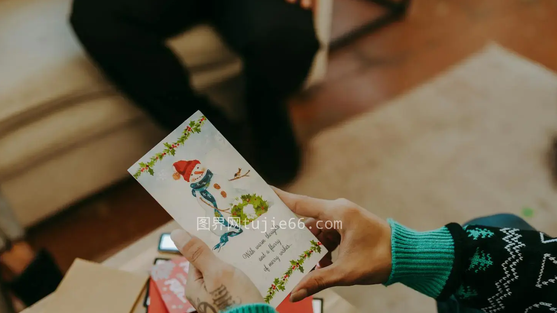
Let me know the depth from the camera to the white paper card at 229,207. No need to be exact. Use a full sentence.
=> The white paper card at 229,207 is at a depth of 66 cm.
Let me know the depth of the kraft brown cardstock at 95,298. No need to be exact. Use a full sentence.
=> The kraft brown cardstock at 95,298 is at a depth of 78 cm.
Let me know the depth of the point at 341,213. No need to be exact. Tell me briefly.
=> The point at 341,213 is at a depth of 66 cm.
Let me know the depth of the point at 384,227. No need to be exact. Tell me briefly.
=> The point at 384,227 is at a depth of 66 cm.
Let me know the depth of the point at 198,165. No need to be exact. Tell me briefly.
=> The point at 198,165 is at a depth of 65 cm.
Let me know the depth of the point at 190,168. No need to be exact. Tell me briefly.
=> The point at 190,168 is at a depth of 65 cm.
